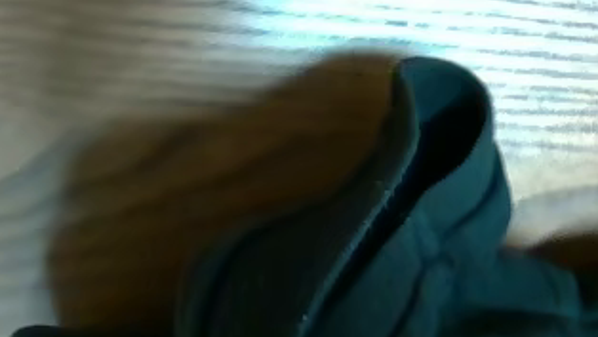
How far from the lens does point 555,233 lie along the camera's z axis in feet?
0.67

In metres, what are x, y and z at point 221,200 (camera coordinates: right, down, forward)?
(-0.024, 0.010, 0.190)

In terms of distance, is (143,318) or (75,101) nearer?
(75,101)

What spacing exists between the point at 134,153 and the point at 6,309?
0.227 feet

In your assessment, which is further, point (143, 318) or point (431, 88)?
point (143, 318)

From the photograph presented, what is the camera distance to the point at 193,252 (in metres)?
0.19

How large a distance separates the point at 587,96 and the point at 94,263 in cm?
16.0

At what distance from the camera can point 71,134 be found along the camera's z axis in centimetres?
17.9

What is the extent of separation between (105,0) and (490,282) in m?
0.15

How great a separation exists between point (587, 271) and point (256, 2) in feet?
0.46

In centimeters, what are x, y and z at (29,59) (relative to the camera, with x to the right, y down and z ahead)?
(-7.6, -3.0, 17.2)

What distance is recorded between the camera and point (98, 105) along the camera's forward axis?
178mm

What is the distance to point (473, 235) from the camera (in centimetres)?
19.5

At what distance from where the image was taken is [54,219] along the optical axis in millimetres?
187

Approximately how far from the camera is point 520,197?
0.656ft

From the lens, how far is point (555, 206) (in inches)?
7.95

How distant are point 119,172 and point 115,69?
0.101ft

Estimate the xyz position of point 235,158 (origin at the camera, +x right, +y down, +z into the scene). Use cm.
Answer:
(-1.9, -0.3, 18.7)

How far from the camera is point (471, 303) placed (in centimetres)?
20.2

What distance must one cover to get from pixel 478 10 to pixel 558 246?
0.270 feet
